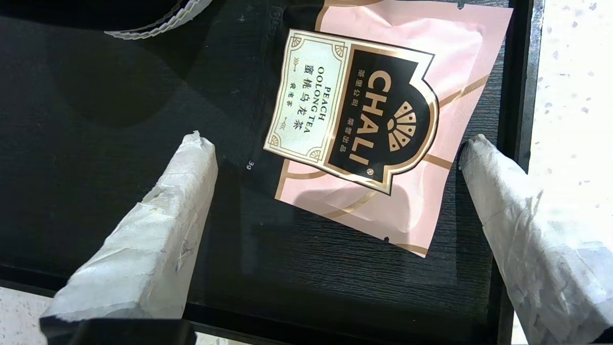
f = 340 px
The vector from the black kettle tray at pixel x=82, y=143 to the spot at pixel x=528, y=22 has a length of 0.210m.
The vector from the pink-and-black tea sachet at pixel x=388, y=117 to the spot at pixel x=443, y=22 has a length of 0.036m.
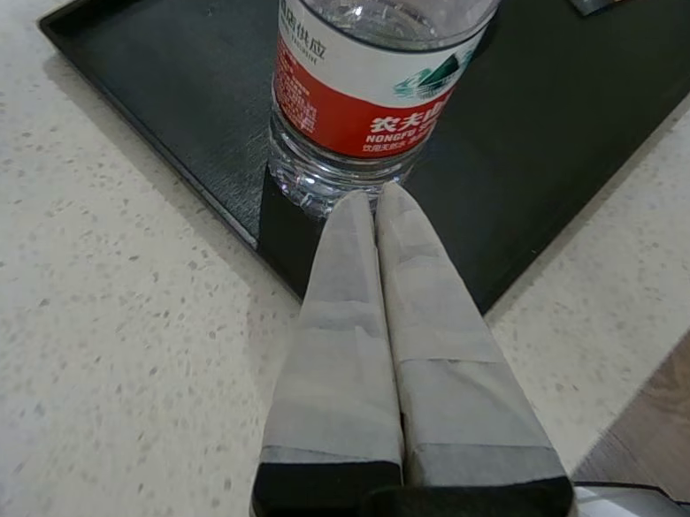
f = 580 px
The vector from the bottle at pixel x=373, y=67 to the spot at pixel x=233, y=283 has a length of 0.125m.
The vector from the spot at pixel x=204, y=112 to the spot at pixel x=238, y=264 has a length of 0.080m.
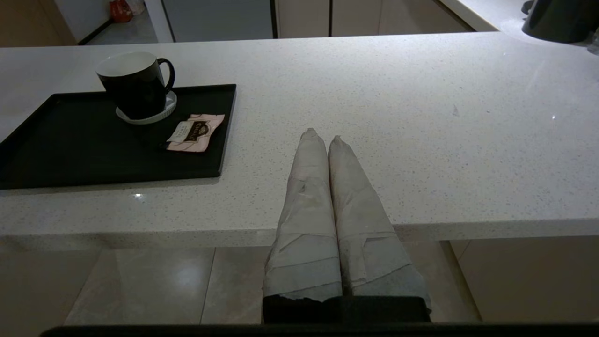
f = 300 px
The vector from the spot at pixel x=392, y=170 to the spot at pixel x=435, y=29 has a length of 1.118m.
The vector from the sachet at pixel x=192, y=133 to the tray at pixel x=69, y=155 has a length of 0.185m.
